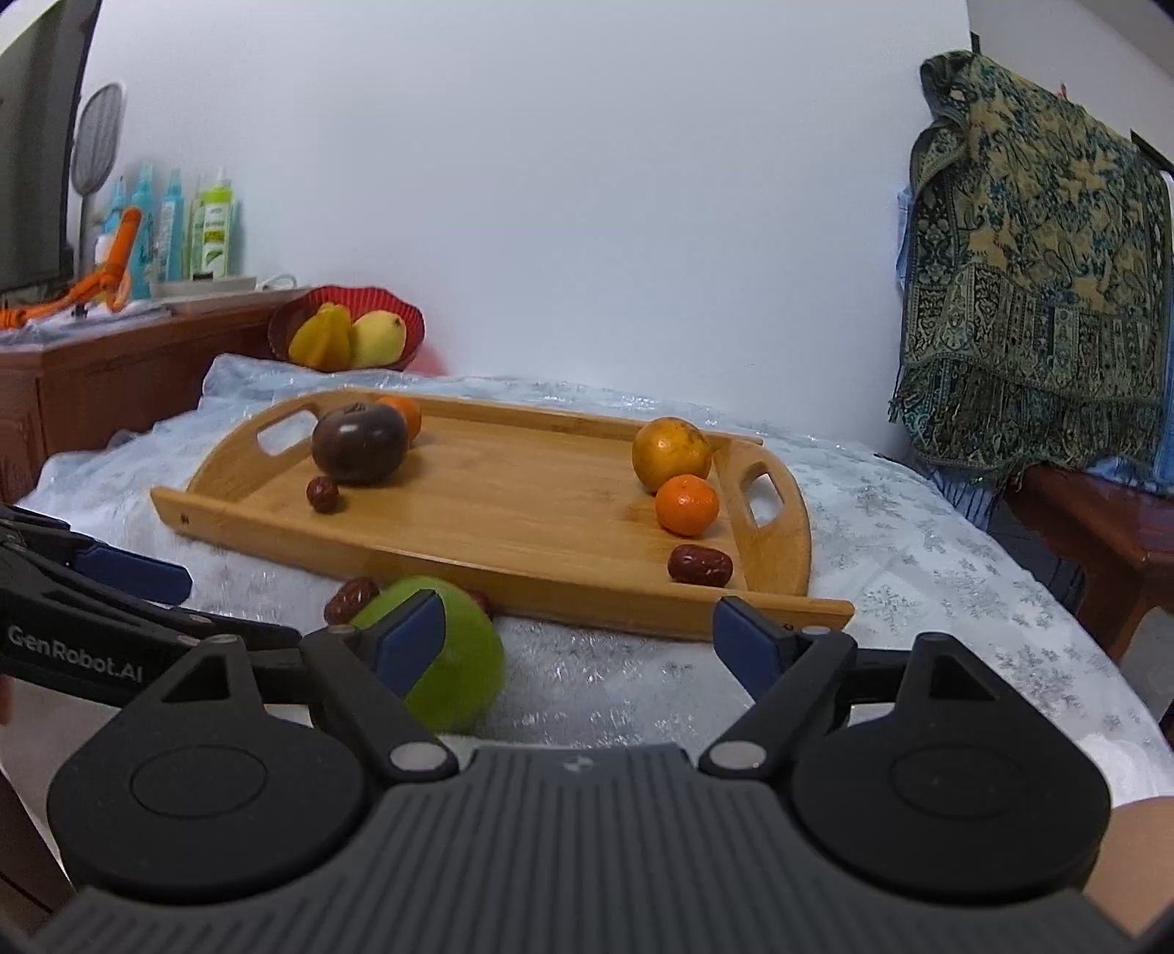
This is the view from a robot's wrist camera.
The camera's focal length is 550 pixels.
### Which vertical rule-of-thirds line is the patterned shawl farther from: left or right?
a) left
b) right
a

### Listing the small orange at 687,501 and the patterned shawl by position from left to right, someone accidentally reversed the order. Which ended up first, the patterned shawl or the small orange at 687,501?
a) the small orange
b) the patterned shawl
b

### Suppose a depth-based mist overlay is applied to the picture. Which of the small orange at 687,501 or the patterned shawl would be hidden more by the mist?
a) the patterned shawl
b) the small orange
a

### If the camera focused exactly on the patterned shawl, would the large yellow-orange fruit at 666,448 be blurred because it lies in front of the focus or behind the focus?
a) in front of the focus
b) behind the focus
a

